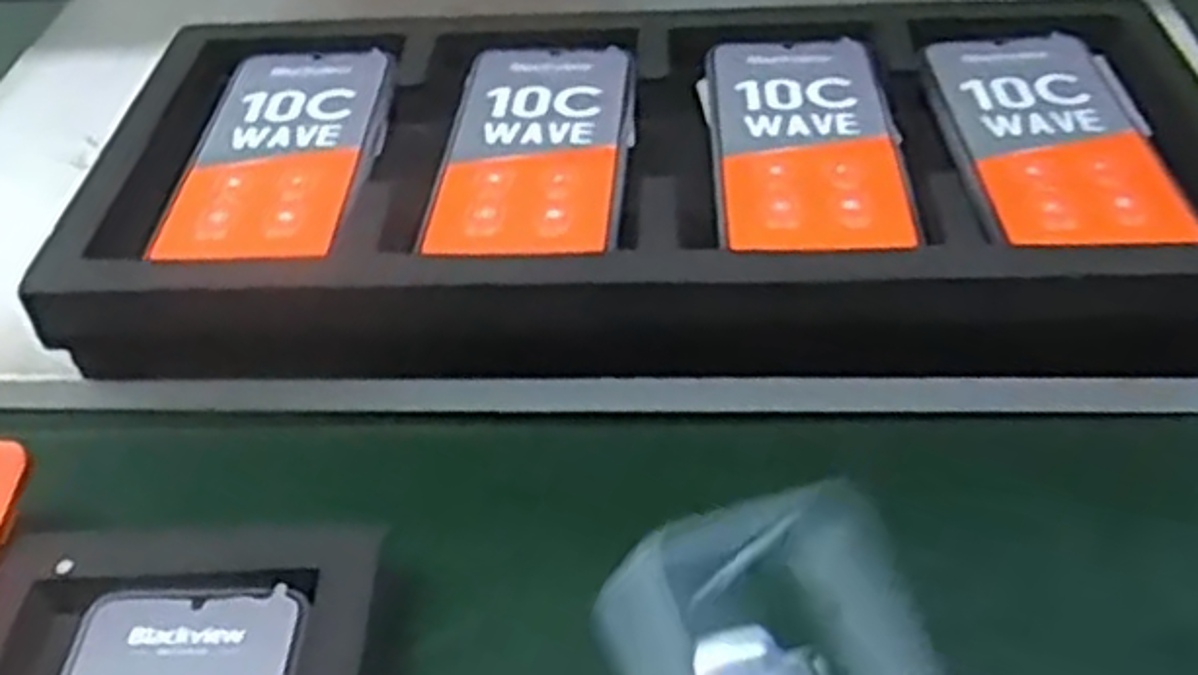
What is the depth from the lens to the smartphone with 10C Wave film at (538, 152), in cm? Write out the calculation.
Opposite edges: (419, 251), (629, 55)
Real size across the view ≈ 12.8 cm
Apparent size = sqrt((629 - 419)^2 + (251 - 55)^2) = 287 px
Focal length ≈ 1190 px
Distance = focal length * real size / apparent size = 1190 * 12.8 / 287 = 53.1 cm
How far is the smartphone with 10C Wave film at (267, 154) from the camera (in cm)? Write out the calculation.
Opposite edges: (145, 258), (389, 57)
Real size across the view ≈ 14.2 cm
Apparent size = sqrt((389 - 145)^2 + (258 - 57)^2) = 316 px
Distance = focal length * real size / apparent size = 1190 * 14.2 / 316 = 53.5 cm
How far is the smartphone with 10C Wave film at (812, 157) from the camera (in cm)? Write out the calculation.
Opposite edges: (711, 140), (901, 140)
Real size across the view ≈ 8.3 cm
Apparent size = 901 - 711 = 190 px
Distance = focal length * real size / apparent size = 1190 * 8.3 / 190 = 52.0 cm
